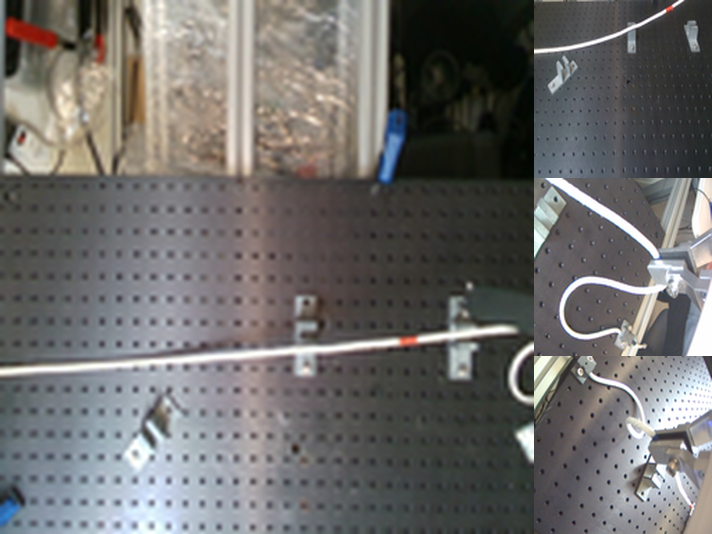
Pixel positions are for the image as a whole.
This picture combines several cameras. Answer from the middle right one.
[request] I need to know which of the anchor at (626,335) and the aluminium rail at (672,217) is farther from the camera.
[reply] Probably the aluminium rail.
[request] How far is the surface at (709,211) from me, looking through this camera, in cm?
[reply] Close to 52.7 cm.
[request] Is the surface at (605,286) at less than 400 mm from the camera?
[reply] yes
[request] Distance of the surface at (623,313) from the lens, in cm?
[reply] I'd estimate 26.8 cm.
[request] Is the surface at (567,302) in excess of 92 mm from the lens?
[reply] yes
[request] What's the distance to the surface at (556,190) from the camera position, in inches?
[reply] The depth is 7.5 in.
